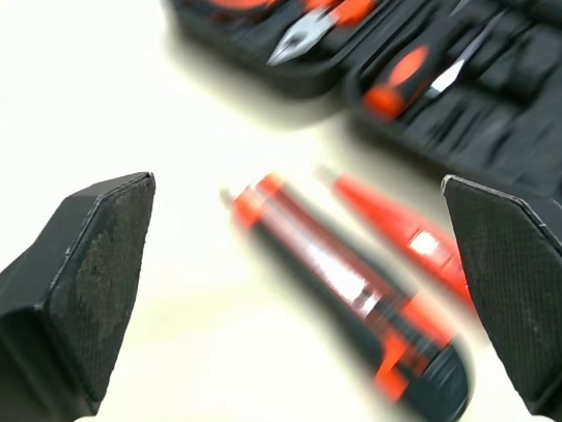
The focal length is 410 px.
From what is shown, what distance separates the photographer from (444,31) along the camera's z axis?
24.9 centimetres

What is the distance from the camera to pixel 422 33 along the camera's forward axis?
9.79 inches

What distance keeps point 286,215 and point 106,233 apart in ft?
0.517

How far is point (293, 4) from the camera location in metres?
0.274

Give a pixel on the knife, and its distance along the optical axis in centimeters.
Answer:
(352, 288), 19.4 centimeters

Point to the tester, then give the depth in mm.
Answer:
(403,235), 213 mm

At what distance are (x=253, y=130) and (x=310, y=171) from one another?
0.162 ft

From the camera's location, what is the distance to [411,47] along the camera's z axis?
24.2 centimetres

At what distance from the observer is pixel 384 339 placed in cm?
18.0

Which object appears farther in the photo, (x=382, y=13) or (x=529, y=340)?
(x=382, y=13)

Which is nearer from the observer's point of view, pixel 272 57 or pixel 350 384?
pixel 350 384

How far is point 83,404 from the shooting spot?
6.7cm

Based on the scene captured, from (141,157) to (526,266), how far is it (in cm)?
23.7

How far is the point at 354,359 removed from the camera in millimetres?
184

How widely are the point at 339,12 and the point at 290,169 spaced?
0.355ft

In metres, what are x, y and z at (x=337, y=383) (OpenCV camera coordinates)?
(0.025, 0.076, 0.179)

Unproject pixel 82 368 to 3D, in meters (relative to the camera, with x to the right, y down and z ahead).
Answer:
(-0.031, 0.025, 0.063)

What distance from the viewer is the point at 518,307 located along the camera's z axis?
0.071m

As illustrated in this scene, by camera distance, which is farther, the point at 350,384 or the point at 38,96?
the point at 38,96
